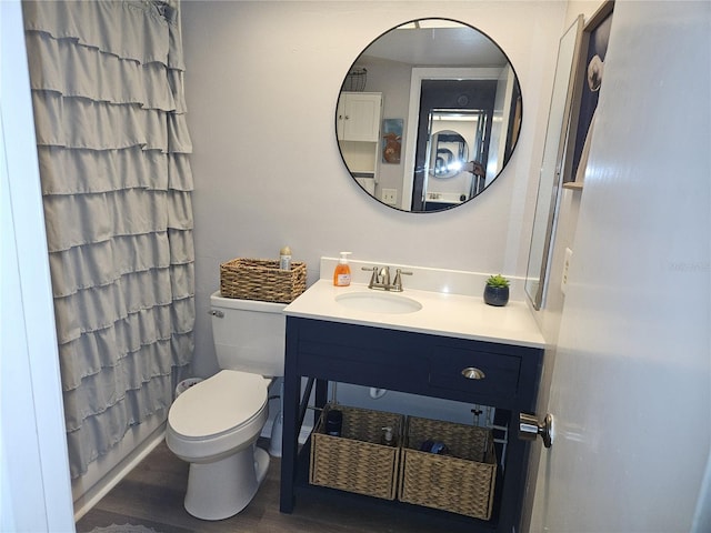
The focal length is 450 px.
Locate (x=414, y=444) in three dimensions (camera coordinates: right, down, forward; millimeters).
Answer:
(259, 778, 1962)

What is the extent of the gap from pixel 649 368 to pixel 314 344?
1.29m

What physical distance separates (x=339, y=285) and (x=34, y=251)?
5.28 ft

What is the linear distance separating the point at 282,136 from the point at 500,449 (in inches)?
68.0

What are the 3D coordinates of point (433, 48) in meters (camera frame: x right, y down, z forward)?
(0.33, -0.91, 1.87)

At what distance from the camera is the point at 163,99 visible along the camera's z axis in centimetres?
192

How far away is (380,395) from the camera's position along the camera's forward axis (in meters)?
2.18

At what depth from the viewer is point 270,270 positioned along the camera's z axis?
6.55 feet

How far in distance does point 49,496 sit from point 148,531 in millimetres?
1504

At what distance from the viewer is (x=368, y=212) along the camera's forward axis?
206cm

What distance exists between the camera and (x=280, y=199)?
7.03ft

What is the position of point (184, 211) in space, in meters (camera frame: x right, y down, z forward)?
(-0.81, -0.26, 2.15)

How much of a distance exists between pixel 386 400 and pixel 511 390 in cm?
79

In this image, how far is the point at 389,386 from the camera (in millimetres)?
1636

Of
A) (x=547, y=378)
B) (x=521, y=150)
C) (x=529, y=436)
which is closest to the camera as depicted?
(x=529, y=436)

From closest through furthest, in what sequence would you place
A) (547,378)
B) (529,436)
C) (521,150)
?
(529,436) < (547,378) < (521,150)

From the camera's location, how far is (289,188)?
83.6 inches

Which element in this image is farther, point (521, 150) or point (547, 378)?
point (521, 150)

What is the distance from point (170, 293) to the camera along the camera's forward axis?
2102mm

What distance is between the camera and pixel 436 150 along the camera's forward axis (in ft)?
6.34

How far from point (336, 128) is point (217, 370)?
1.39 m

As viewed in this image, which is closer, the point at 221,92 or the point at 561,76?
the point at 561,76

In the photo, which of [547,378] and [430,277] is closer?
[547,378]
